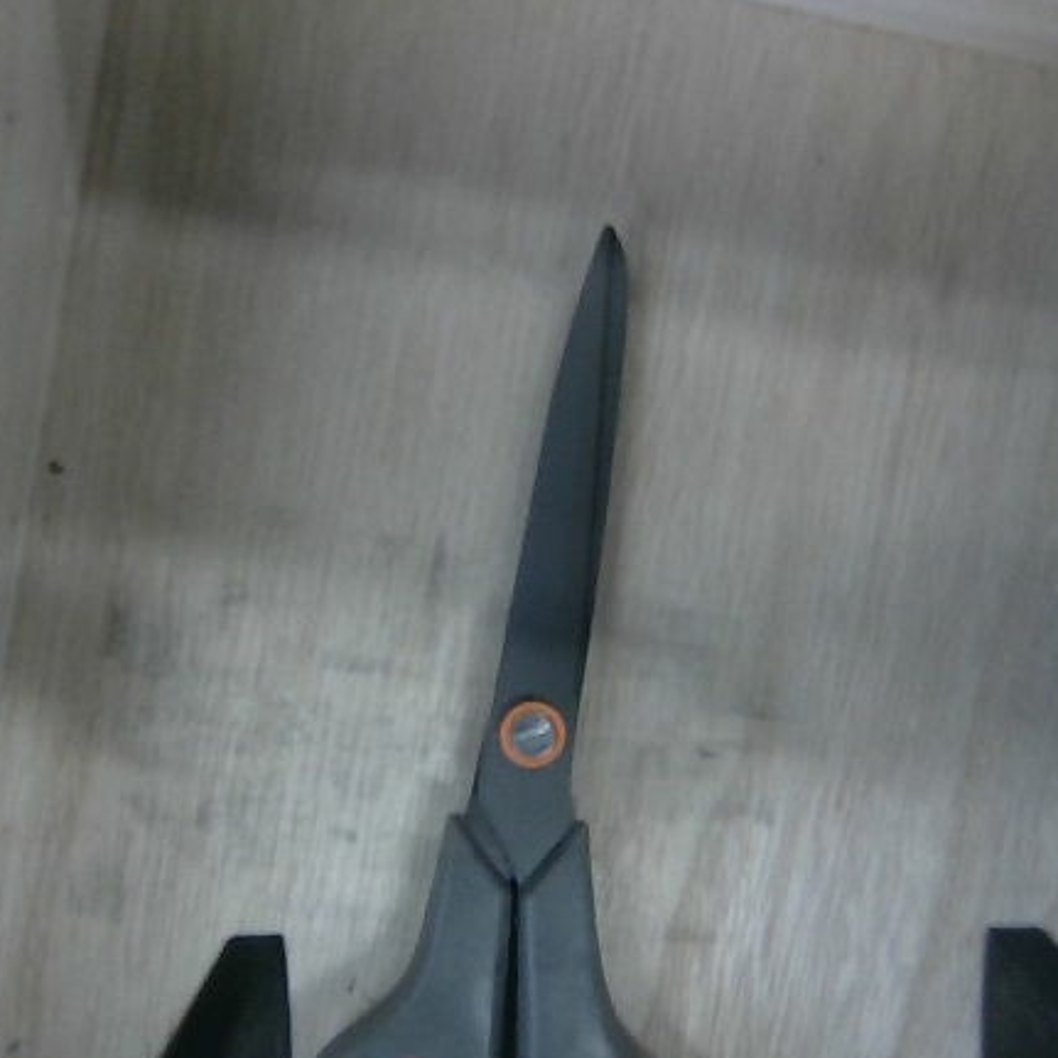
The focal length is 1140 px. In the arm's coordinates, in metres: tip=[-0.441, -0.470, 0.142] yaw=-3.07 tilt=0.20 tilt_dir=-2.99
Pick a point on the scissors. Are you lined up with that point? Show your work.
Scissors: at (497, 1017)
Where the gripper would land: (587, 892)
Error right in the image ≈ -0.014 m
Error up in the image ≈ -0.020 m
Image right, in the arm's axes = (cos(yaw), sin(yaw)) = (cos(-3.07), sin(-3.07)) = (-0.997, -0.072)
Image up, in the arm's axes = (-sin(yaw), cos(yaw)) = (0.072, -0.997)
Move = error right × image right + error up × image up = -0.014 × (-0.997, -0.072) + (-0.020) × (0.072, -0.997) = (0.013, 0.021) m
New position = tip + move = (-0.441, -0.470) + (0.013, 0.021) = (-0.428, -0.449) m
Length of the move = √(0.013² + 0.021²) = 0.025 m
Lined up (within 0.02 m)? 0.025 ≥ 0.02, so no
